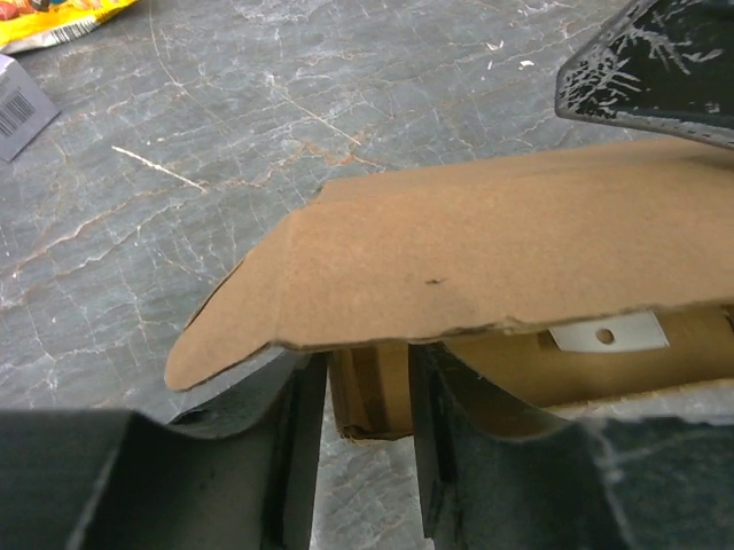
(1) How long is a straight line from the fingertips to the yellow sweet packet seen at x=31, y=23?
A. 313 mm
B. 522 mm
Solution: A. 313 mm
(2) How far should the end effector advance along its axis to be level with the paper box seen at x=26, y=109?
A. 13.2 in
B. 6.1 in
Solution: B. 6.1 in
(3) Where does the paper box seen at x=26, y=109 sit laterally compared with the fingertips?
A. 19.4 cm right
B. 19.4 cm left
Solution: B. 19.4 cm left
